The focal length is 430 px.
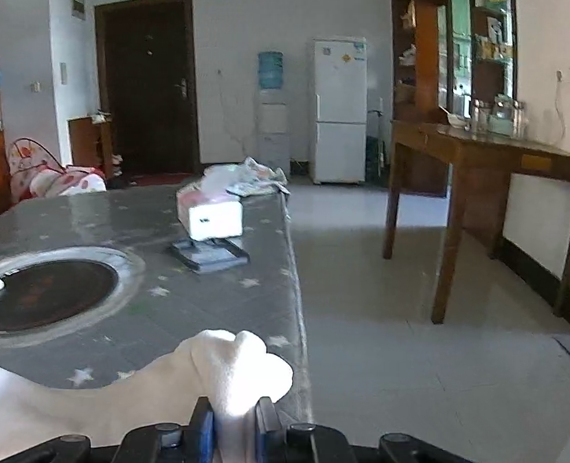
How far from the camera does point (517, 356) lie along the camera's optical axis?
1517mm

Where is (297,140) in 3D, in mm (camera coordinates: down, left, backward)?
(-926, -140, -4306)

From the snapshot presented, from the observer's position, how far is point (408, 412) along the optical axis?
48.74 inches

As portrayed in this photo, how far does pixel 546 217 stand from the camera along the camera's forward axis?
77.68 inches

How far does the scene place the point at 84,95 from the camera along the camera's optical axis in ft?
12.61

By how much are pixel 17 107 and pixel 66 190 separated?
1.31 m

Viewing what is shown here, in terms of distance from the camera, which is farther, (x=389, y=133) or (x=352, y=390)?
(x=389, y=133)

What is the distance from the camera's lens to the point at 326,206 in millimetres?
3421

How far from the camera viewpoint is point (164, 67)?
420.0 cm

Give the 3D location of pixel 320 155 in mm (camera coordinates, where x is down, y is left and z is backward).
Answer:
(-723, -345, -4034)

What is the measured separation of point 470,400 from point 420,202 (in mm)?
2524

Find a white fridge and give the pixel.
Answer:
(338, 110)

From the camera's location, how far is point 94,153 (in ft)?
12.56

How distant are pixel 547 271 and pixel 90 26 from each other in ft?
14.85

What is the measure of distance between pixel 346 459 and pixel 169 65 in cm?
465.8

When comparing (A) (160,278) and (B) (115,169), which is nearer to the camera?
(A) (160,278)

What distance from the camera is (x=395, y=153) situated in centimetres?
221.2

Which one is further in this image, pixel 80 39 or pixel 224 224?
pixel 80 39
